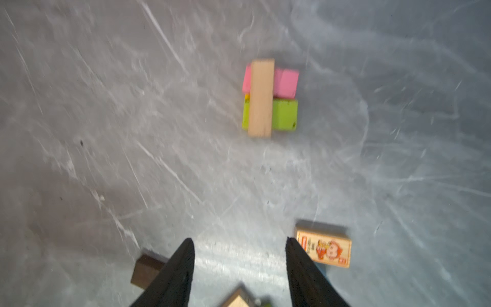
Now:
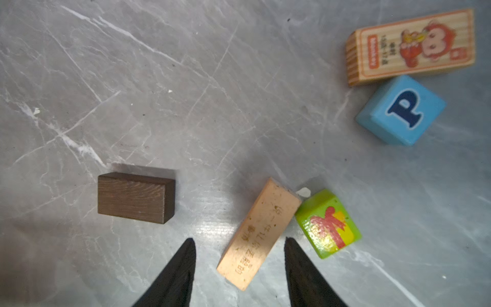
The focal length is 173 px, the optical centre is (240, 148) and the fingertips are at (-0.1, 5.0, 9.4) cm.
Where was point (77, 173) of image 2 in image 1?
[118, 246]
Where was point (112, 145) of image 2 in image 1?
[147, 236]
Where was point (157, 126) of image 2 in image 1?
[179, 234]
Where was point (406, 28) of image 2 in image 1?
[321, 239]
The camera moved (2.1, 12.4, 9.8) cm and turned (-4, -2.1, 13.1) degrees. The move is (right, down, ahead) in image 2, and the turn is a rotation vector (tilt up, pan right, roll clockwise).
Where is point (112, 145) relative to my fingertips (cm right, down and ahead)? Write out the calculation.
In image 1: (147, 236)
Lens distortion: small, but non-square pixels can throw off triangulation
Depth ~ 15.1 cm
Right of the camera = (x - centre x) * depth / focal length = (112 - 240) * 15.1 / 173 = -11.2 cm
Down from the camera = (y - centre y) * depth / focal length = (145 - 148) * 15.1 / 173 = -0.3 cm
Offset = (right, down, depth) - fingertips = (-11.2, -0.3, 15.1) - (-0.1, 5.0, 9.4) = (-11.1, -5.3, 5.7) cm
Is that point where the fingertips would close? no
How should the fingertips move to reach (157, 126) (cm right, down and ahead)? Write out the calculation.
In image 1: (179, 234)
Lens distortion: small, but non-square pixels can throw off triangulation
Depth ~ 14.3 cm
Right of the camera = (x - centre x) * depth / focal length = (157 - 240) * 14.3 / 173 = -6.9 cm
Down from the camera = (y - centre y) * depth / focal length = (126 - 148) * 14.3 / 173 = -1.8 cm
Offset = (right, down, depth) - fingertips = (-6.9, -1.8, 14.3) - (-0.1, 5.0, 9.4) = (-6.8, -6.8, 4.9) cm
Is that point where the fingertips would close? no
